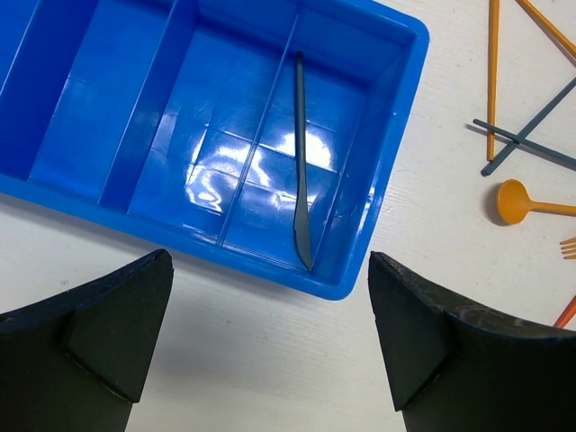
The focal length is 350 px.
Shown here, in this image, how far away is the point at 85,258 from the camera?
0.286 meters

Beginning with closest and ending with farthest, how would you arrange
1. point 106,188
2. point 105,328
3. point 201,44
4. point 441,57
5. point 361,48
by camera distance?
point 105,328 → point 106,188 → point 361,48 → point 201,44 → point 441,57

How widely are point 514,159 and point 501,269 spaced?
10.6cm

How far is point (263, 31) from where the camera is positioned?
0.288 meters

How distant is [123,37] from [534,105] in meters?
0.384

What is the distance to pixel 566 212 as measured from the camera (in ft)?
1.097

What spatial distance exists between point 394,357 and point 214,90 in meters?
0.259

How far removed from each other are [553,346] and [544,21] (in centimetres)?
42.5

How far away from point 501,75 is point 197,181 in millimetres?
306

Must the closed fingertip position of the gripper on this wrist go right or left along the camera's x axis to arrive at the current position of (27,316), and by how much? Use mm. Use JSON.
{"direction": "left", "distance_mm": 52}

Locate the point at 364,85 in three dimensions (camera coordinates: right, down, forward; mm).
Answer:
(75, -120, 316)

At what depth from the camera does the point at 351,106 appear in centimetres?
31.4

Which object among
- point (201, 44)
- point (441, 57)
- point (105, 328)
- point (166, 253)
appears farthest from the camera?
point (441, 57)

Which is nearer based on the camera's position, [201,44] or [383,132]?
[383,132]

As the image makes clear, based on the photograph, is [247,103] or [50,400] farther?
[247,103]

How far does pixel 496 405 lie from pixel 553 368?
0.018 m

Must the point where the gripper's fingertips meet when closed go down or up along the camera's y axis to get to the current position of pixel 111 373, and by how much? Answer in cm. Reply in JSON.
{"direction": "down", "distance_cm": 2.7}

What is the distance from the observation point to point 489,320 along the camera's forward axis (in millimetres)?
75

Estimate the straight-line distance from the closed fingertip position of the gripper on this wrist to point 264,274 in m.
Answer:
0.074

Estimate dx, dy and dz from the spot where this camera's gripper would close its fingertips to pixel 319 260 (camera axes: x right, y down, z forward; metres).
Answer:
(0.037, 0.017, 0.140)

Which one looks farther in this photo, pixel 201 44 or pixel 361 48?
pixel 201 44

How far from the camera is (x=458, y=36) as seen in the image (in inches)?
13.16

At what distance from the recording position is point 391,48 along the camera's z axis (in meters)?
0.260

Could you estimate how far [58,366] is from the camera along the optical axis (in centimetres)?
7.6

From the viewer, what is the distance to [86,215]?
21.4 centimetres

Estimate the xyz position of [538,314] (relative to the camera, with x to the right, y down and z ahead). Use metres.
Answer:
(0.244, 0.090, 0.331)

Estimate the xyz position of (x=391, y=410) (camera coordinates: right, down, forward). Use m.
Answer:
(0.098, 0.170, 0.310)
